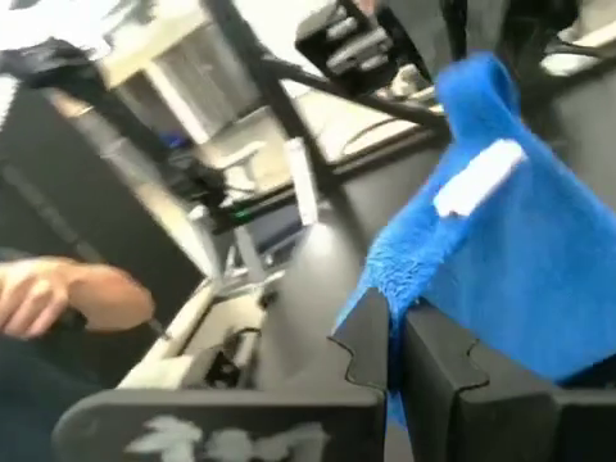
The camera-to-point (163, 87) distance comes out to 11.9 feet.
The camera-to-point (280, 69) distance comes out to 2.1 feet.
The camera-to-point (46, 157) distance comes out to 7.7 feet.
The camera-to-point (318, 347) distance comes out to 1.3 feet.
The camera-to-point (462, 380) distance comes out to 0.2 feet.
